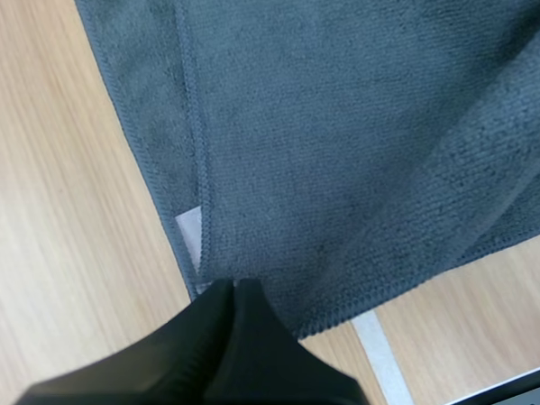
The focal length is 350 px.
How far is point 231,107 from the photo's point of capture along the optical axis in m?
0.17

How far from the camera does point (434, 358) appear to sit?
0.17 m

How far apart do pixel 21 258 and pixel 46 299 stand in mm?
25

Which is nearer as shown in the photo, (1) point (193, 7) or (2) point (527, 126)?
(2) point (527, 126)

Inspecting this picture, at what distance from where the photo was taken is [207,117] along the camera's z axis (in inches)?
6.70

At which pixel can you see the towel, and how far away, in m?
[341, 126], 0.167 m

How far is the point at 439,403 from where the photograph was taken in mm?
164

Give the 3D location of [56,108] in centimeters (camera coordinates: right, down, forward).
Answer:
(-10.9, -4.8, 17.9)

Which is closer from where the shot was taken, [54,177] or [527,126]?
[527,126]

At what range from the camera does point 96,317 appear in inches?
6.99

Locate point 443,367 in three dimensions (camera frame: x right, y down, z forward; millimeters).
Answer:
(83, 79, 165)

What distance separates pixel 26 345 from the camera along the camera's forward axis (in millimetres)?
180

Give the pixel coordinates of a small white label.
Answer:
(189, 233)

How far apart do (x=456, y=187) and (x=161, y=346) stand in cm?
12.3

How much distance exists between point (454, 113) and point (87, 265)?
19.6cm

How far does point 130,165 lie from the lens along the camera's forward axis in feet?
0.58

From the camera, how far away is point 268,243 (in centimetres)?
16.5

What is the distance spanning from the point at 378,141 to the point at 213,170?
8.0 centimetres
